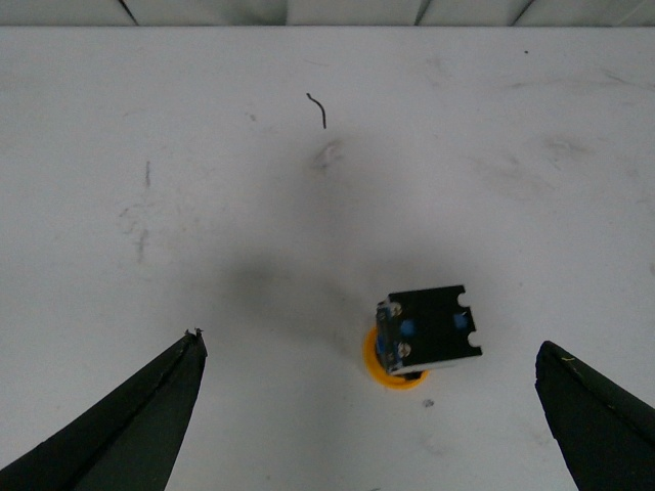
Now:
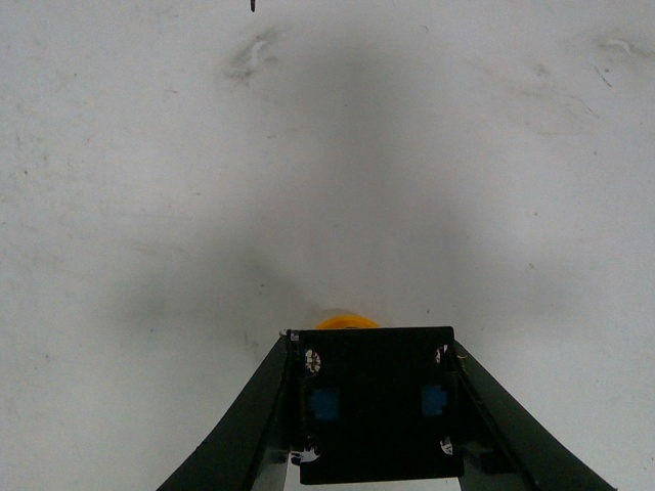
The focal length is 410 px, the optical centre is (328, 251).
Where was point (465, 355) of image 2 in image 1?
on the gripper
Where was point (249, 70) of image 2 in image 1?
[324, 164]
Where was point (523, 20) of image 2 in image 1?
[499, 130]
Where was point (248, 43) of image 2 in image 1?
[322, 148]
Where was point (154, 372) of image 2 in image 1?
[274, 357]
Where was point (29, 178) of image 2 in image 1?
[186, 233]
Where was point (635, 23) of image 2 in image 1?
[570, 131]
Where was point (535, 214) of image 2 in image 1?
[519, 251]
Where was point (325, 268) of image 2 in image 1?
[384, 288]
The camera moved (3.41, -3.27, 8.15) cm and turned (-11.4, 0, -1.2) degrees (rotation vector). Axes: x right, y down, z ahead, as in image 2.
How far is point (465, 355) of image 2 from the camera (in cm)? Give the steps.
Match in image 1: it moves with the camera, so can't triangulate
Estimated depth ≈ 9.2 cm
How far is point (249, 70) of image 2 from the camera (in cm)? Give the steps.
Match in image 1: (324, 164)
Lens distortion: small
Corrected for the turn = (324, 164) rotated by (11.4, 0, 1.2) degrees = (327, 74)
Parallax in x = 327 - 249 = 78 px
Pixels from centre = 327 - 328 = -1 px
Depth = (focal length × move right - pixels from centre × move ahead) / parallax = (410 × 3.41 - (-1) × 8.15) / 78 = (1398.1 - (-8.15)) / 78 = 1406.25 / 78 = 18.0 cm
